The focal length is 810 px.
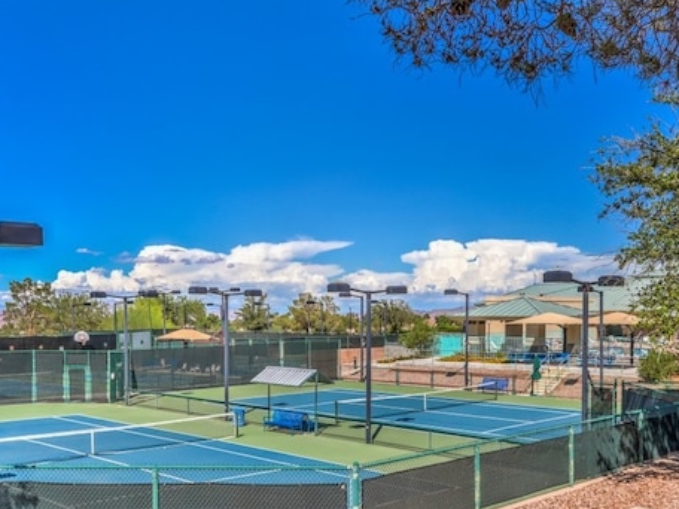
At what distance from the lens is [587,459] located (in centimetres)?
1418

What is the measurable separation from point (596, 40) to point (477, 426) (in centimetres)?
1835

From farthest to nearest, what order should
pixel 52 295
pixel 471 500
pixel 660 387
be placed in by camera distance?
pixel 52 295 > pixel 660 387 > pixel 471 500

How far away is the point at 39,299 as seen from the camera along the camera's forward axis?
79.1 m

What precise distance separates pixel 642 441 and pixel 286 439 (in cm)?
1027

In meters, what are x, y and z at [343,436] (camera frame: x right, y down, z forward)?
(0.10, 5.10, 22.55)

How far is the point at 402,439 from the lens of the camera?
71.2 feet

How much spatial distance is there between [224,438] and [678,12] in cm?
1786

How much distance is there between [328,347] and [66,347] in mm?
15251

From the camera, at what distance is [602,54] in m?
9.40

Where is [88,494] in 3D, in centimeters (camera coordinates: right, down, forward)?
(-326, 313, 1044)

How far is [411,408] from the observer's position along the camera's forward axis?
3060 cm

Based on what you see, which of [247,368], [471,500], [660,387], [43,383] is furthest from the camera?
[247,368]

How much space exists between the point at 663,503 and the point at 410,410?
58.8 ft

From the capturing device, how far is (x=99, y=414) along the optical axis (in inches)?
1132

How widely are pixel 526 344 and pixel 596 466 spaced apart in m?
35.1

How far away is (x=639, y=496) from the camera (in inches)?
511

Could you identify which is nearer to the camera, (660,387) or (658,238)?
(658,238)

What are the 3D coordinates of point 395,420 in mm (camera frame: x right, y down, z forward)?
(1879, 5599, 27206)

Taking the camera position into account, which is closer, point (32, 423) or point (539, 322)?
point (32, 423)

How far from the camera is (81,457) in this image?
64.6 ft

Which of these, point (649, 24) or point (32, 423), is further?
point (32, 423)

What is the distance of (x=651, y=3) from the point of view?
859cm
